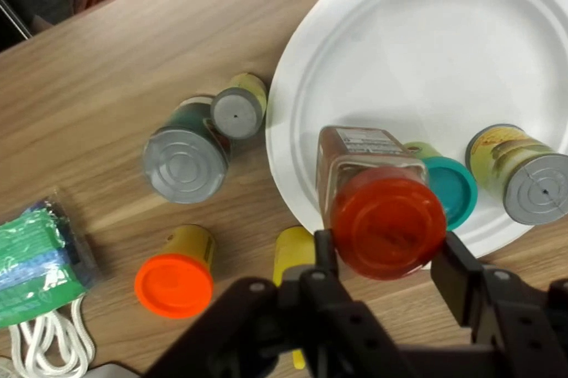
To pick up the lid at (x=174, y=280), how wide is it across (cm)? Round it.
I'd estimate 5 centimetres.
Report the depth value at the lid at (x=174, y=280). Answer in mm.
272 millimetres, roughly.
